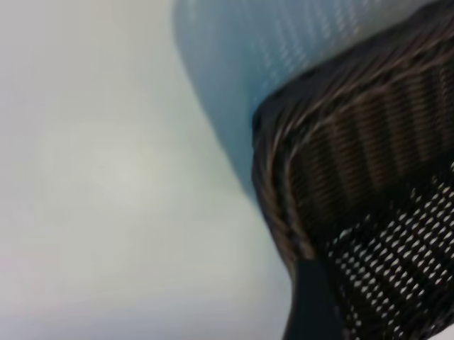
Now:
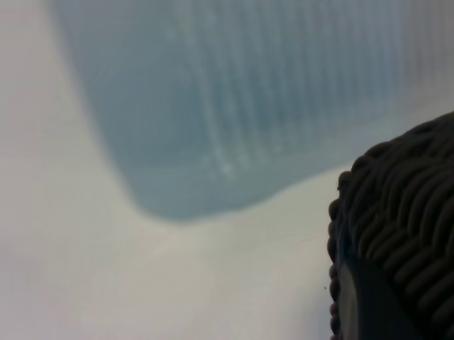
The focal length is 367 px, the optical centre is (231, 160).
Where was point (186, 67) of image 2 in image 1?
out of view
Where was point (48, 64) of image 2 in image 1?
out of view
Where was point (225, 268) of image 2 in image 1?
[208, 205]
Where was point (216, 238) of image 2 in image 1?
[208, 169]
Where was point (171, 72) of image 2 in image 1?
out of view
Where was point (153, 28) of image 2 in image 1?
out of view
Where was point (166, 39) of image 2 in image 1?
out of view
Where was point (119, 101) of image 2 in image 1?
out of view
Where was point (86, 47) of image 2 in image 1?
out of view
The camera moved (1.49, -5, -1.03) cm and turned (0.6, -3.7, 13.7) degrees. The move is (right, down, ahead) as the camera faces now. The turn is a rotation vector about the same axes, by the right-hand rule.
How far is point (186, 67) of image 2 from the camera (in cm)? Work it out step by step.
Same point in image 1: out of view, so can't triangulate
Depth by eye ≈ 23.2 cm
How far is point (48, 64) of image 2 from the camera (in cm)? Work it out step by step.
Same point in image 1: out of view, so can't triangulate
Depth by eye ≈ 20.2 cm
